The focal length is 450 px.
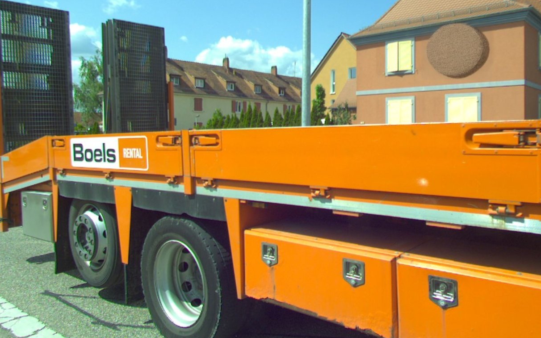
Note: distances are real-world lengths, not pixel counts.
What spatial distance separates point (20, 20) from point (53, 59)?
0.60 metres

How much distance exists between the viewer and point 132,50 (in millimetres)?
6655

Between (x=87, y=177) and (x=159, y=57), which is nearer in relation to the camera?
(x=87, y=177)

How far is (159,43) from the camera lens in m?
7.03

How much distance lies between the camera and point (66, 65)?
6.01 metres

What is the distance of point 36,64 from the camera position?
18.6ft

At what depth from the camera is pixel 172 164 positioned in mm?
3065

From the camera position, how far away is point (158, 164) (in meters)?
3.14

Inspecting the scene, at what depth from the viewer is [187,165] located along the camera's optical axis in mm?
2923

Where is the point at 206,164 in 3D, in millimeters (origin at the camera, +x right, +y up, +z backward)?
(-409, 32, -2831)

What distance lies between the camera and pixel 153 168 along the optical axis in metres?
3.23

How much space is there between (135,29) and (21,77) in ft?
5.80

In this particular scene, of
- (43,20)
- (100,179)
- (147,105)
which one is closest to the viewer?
(100,179)

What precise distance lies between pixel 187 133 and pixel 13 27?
3955mm

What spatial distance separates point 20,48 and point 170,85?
220 cm

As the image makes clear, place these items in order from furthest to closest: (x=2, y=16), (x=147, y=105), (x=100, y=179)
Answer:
(x=147, y=105), (x=2, y=16), (x=100, y=179)

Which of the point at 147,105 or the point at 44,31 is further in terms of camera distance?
the point at 147,105

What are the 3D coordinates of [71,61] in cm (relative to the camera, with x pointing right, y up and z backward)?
(-270, 141, -598)

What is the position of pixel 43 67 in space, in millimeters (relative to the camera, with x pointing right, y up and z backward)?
(-2968, 1294, -5779)

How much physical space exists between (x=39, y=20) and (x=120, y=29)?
1111mm

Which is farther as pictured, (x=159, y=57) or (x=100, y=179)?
(x=159, y=57)

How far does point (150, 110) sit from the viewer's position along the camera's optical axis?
697 centimetres

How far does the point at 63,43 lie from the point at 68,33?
142mm
